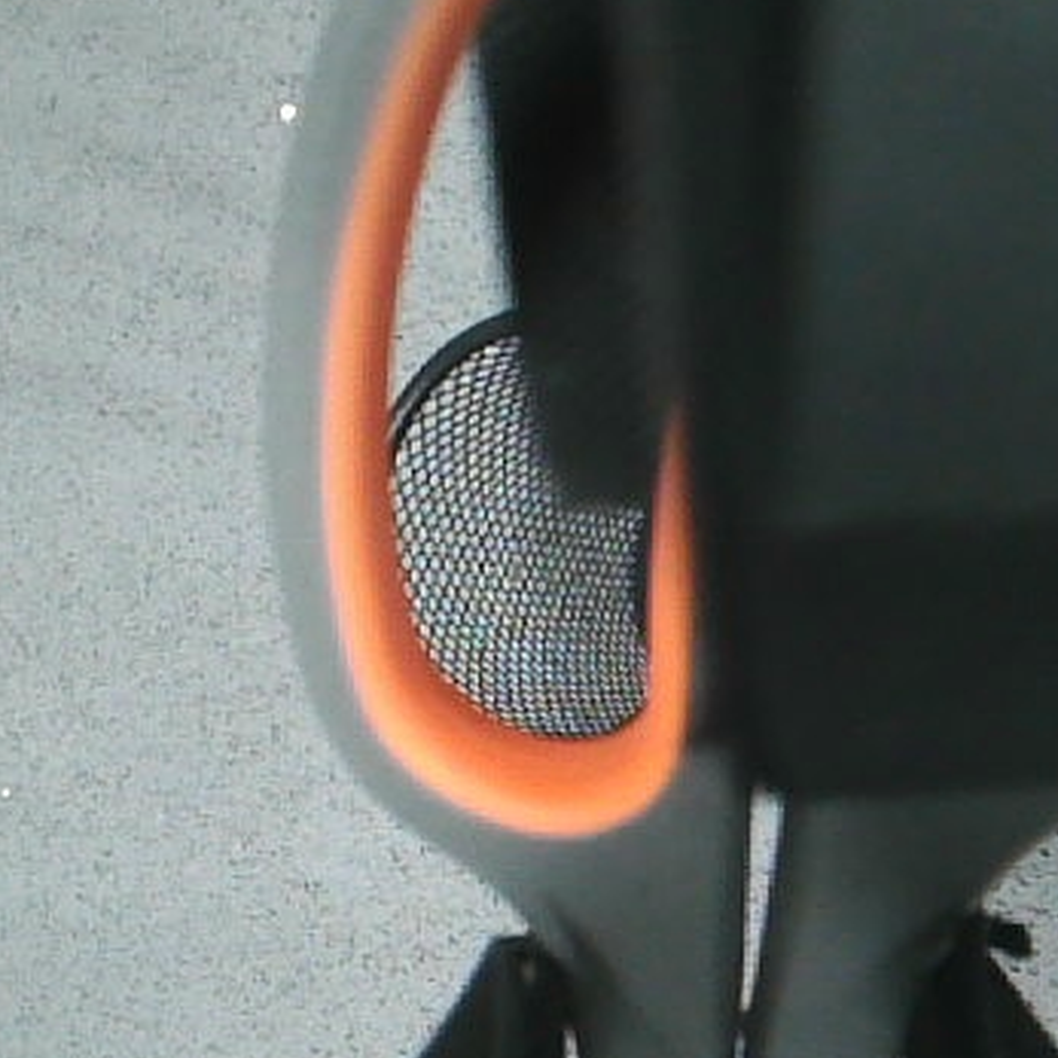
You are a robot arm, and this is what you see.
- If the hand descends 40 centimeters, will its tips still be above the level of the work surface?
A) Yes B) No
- B
